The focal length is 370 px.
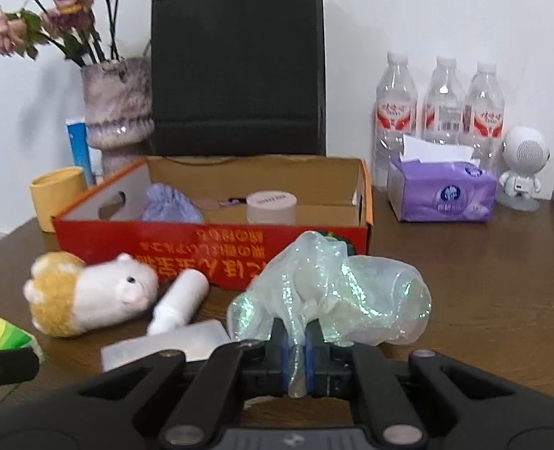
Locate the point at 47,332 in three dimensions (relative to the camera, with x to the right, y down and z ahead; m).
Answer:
(-0.197, 0.089, 0.264)

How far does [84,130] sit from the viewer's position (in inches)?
23.80

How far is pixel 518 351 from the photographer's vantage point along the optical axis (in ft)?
0.779

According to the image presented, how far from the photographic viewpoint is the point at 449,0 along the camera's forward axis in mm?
470

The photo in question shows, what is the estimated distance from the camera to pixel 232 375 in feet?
0.255

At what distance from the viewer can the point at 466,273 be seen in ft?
1.146

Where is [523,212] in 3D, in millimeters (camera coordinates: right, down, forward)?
(387, -24, 492)

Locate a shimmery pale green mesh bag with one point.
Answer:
(329, 292)

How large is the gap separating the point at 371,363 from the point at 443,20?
1.951ft

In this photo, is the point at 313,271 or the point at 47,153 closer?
the point at 313,271

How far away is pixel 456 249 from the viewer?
395 mm

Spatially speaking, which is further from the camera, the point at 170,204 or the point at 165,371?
the point at 170,204

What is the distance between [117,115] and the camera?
0.546m

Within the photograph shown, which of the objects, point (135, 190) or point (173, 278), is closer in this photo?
point (173, 278)

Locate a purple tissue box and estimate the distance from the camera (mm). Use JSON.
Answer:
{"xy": [442, 191], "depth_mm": 443}

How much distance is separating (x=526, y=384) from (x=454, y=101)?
432mm

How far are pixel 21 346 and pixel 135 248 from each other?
0.181m

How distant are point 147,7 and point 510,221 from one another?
715 mm

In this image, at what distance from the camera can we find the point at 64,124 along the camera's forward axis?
0.714 metres
